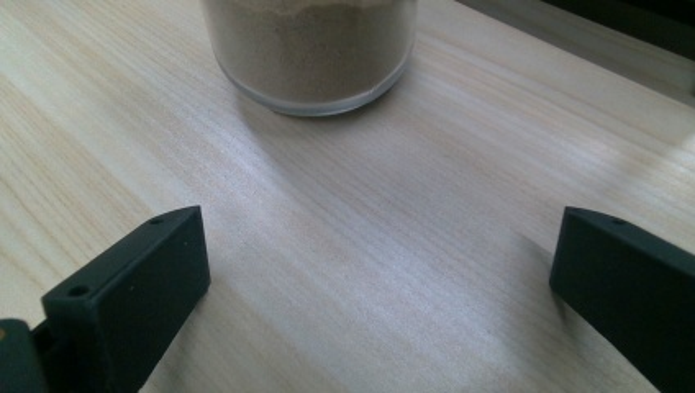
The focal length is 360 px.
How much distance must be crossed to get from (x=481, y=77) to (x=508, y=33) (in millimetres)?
33

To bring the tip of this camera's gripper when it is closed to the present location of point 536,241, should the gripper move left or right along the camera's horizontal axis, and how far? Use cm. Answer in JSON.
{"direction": "right", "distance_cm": 5.3}

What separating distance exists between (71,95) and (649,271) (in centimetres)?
18.7

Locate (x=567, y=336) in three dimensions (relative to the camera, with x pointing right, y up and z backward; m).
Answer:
(0.064, -0.041, -0.102)

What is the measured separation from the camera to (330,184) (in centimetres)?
12.4

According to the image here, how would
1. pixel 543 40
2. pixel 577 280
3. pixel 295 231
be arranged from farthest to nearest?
pixel 543 40 → pixel 295 231 → pixel 577 280

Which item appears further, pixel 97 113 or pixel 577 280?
pixel 97 113

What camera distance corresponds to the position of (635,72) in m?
0.152

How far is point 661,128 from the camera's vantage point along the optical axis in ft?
0.453

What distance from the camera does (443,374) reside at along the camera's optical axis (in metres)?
0.097

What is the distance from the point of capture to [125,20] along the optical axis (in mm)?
162

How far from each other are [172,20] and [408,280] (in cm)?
15.6

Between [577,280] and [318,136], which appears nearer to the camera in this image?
[577,280]

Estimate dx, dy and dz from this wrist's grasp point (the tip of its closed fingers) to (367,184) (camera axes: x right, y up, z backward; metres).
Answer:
(-0.001, 0.011, -0.012)

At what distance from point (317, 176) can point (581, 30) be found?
144 millimetres

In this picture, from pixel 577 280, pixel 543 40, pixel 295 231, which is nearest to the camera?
pixel 577 280

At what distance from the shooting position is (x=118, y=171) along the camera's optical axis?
124 millimetres

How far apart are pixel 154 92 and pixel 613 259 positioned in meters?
0.158

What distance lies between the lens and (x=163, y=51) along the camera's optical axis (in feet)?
0.502

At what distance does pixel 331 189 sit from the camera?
12.3 cm

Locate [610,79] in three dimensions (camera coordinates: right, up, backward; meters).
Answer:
(0.112, 0.050, -0.151)

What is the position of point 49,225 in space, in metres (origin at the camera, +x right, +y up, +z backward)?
(-0.096, -0.009, -0.114)

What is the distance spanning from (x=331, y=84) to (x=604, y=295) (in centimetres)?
9.8

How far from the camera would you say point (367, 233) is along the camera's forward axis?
0.116 metres

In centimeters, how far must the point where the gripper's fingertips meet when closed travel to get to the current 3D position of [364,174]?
2.0

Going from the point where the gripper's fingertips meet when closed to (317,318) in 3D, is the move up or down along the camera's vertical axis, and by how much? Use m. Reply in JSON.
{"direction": "down", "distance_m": 0.029}
